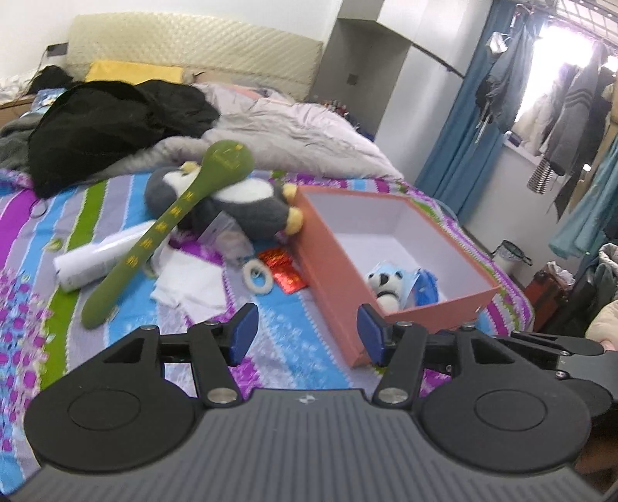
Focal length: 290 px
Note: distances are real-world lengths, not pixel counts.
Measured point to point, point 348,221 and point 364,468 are 25.5 in apart.
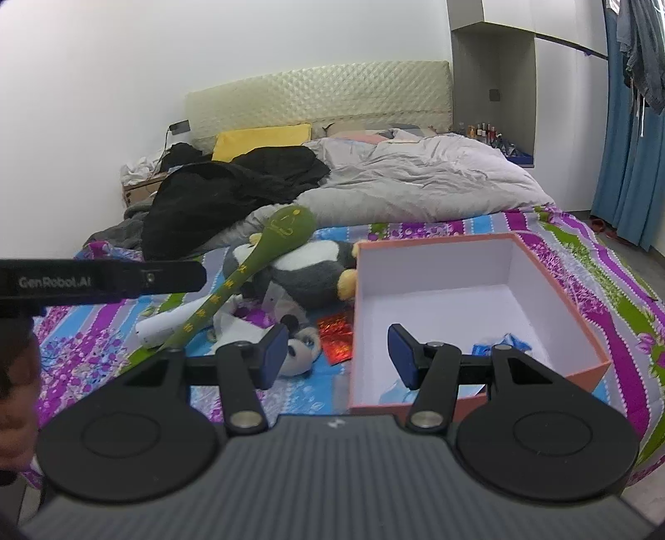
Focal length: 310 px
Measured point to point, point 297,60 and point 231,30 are 21.3 in apart.
